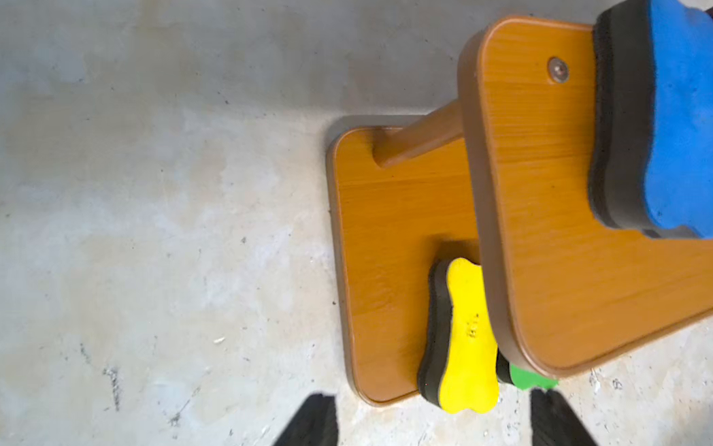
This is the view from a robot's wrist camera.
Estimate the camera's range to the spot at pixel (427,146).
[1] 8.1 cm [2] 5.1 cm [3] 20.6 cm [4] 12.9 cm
3

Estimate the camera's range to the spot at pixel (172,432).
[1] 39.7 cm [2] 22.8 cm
2

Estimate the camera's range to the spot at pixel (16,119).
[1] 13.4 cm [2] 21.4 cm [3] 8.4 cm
2

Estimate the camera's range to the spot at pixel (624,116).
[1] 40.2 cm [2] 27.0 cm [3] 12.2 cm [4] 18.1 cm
3

